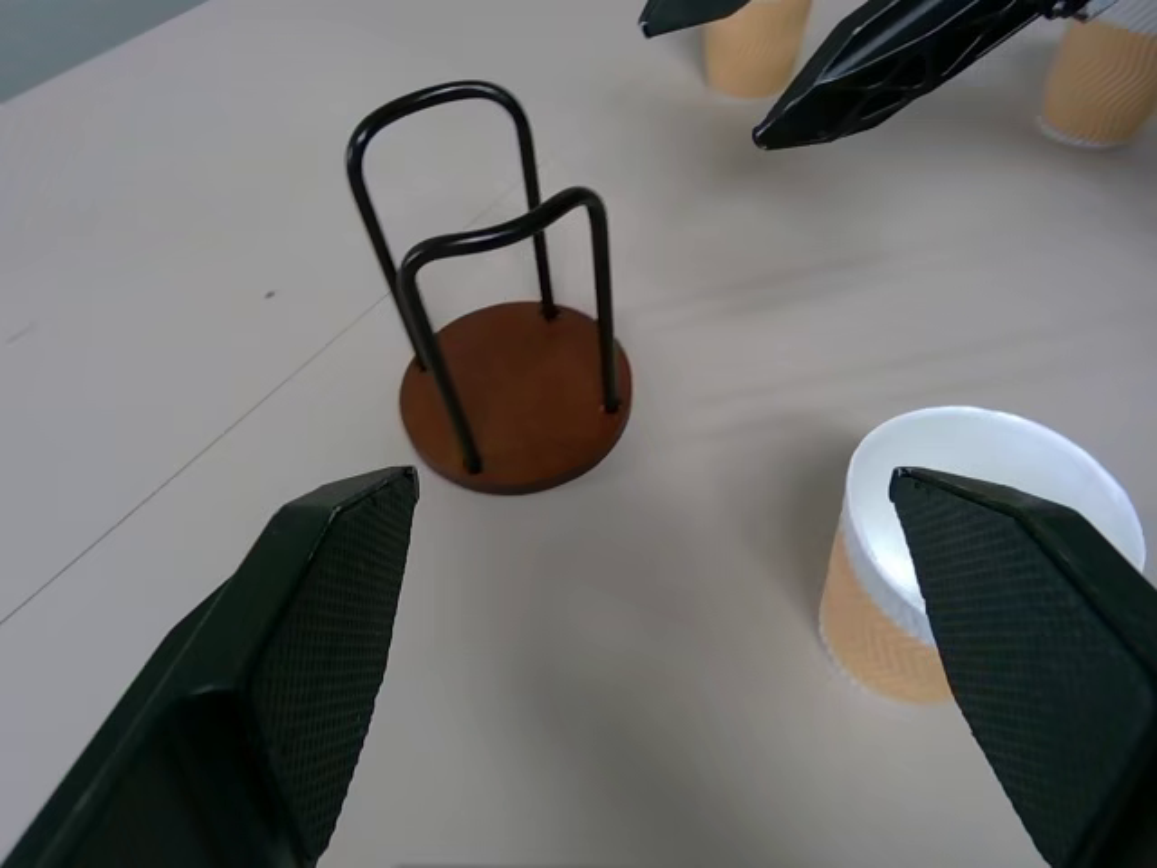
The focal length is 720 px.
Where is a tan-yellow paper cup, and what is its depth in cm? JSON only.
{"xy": [749, 46], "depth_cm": 41.8}
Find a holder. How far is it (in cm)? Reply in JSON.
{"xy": [519, 357], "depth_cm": 33.1}
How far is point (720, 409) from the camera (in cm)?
30.7
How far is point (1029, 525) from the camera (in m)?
0.075
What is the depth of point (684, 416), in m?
0.307
